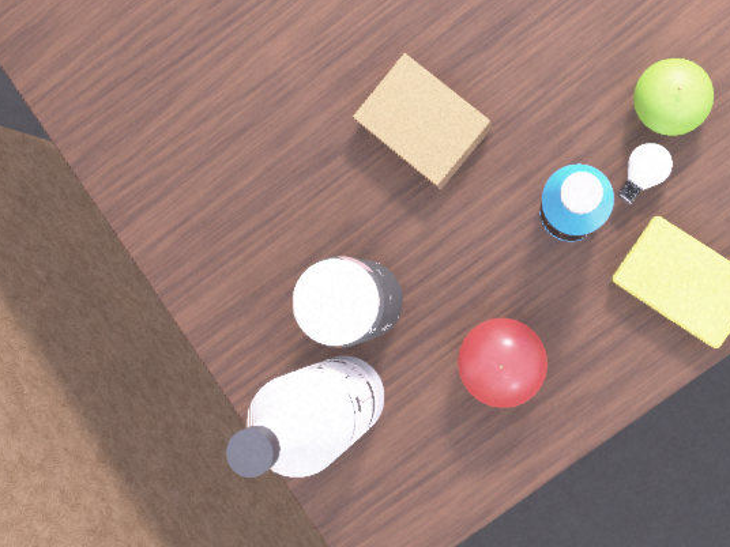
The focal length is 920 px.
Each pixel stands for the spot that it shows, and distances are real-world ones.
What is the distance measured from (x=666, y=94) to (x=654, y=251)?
0.136 meters

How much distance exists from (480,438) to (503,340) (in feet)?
0.387

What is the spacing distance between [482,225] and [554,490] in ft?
2.832

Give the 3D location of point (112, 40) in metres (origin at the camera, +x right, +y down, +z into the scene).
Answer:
(-0.253, -0.234, 0.920)

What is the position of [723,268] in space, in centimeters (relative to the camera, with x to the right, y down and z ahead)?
(31.0, -0.4, 79.0)

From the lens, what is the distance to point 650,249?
800 millimetres

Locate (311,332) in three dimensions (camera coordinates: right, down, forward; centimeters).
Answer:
(-4.3, 4.7, 73.7)

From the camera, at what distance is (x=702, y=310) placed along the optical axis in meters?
0.792

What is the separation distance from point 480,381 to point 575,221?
6.69 inches

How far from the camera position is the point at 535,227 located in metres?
0.845

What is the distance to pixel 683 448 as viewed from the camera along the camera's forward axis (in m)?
1.543

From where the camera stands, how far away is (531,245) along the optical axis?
0.845 metres

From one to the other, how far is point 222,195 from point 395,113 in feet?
0.629

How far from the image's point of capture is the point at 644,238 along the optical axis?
2.629 feet

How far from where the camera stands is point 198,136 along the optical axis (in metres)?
0.903

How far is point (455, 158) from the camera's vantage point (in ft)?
2.699

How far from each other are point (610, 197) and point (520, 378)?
6.83 inches

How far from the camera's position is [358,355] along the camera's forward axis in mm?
872
